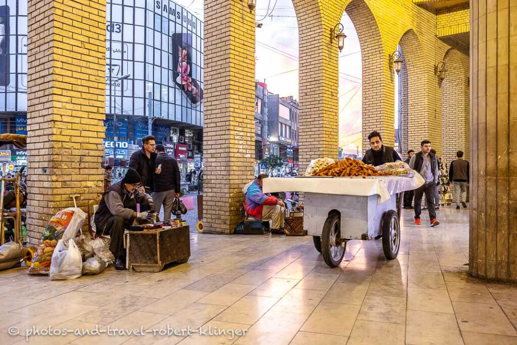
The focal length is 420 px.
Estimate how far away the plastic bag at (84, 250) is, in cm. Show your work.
Edge pixels: (79, 235), (89, 257)
Physical size ≈ 30.1 cm
Size in the image = √((89 − 79)² + (257 − 235)²) = 24 px
Depth = focal length × physical size ÷ size in the image = 420 × 30.1 ÷ 24 = 526.8 cm
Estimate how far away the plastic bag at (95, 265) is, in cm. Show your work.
Edge pixels: (82, 265), (106, 265)
Physical size ≈ 27.8 cm
Size in the image = 106 − 82 = 24 px
Depth = focal length × physical size ÷ size in the image = 420 × 27.8 ÷ 24 = 486.5 cm
